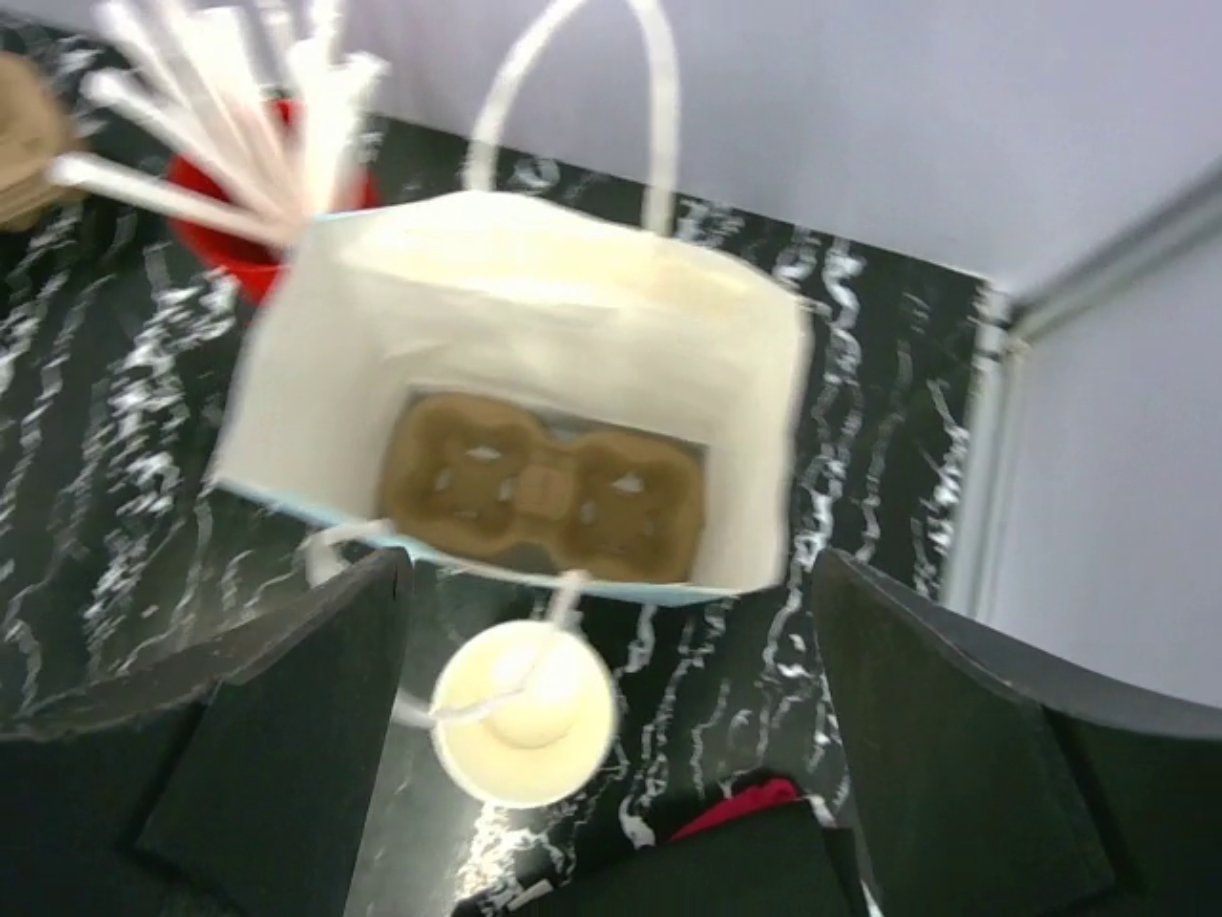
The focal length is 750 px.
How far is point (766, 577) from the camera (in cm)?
27.4
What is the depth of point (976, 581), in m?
0.562
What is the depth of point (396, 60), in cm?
53.3
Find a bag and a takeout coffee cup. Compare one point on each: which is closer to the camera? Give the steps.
Bag: at (531, 304), depth ≈ 37.1 cm
Takeout coffee cup: at (537, 749), depth ≈ 43.6 cm
Depths: 37.1 < 43.6
Closer: bag
